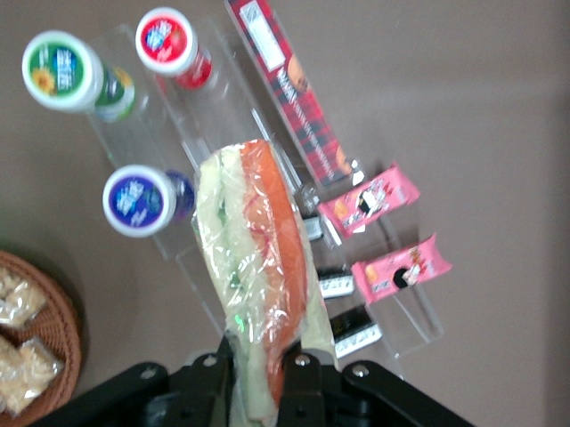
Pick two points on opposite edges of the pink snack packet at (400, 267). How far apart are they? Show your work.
True size ≈ 4.9 cm
Opposite edges: (394, 252), (408, 285)
Size in pixels = √((408 - 394)² + (285 - 252)²) = 36 px
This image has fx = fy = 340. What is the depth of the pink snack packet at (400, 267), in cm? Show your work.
Depth = focal length · true size / size in pixels = 340 · 4.9 / 36 = 46.3 cm
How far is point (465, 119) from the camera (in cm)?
49.7
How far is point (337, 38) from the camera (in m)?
0.484
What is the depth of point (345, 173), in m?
0.392
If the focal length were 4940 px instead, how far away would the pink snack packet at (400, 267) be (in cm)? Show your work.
Depth = focal length · true size / size in pixels = 4940 · 4.9 / 36 = 672.4 cm
